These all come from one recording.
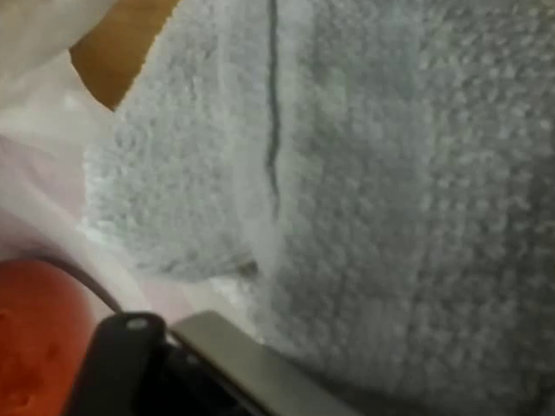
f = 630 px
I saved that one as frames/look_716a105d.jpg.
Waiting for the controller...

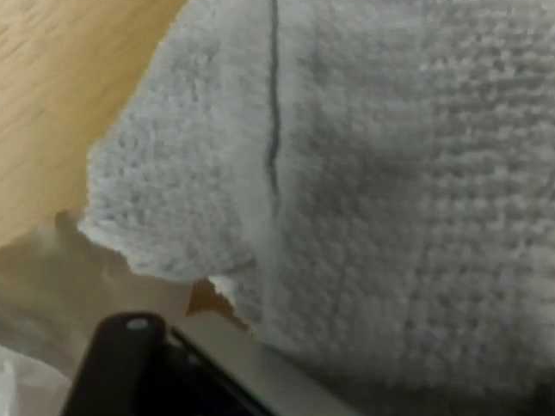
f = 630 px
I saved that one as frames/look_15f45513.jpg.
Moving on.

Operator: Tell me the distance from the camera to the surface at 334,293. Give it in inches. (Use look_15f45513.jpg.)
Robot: 4.1 inches
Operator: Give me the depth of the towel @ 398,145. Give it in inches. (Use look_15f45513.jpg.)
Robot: 4.2 inches
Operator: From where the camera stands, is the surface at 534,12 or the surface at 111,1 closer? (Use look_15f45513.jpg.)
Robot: The surface at 534,12
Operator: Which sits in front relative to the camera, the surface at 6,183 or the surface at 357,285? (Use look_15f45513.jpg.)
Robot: The surface at 357,285
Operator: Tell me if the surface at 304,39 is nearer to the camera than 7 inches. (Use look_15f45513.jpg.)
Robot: Yes
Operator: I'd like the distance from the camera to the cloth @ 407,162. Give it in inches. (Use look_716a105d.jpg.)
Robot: 4.1 inches
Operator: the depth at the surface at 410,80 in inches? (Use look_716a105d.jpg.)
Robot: 4.2 inches
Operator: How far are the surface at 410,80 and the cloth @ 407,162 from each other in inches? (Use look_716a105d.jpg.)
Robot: 0.6 inches
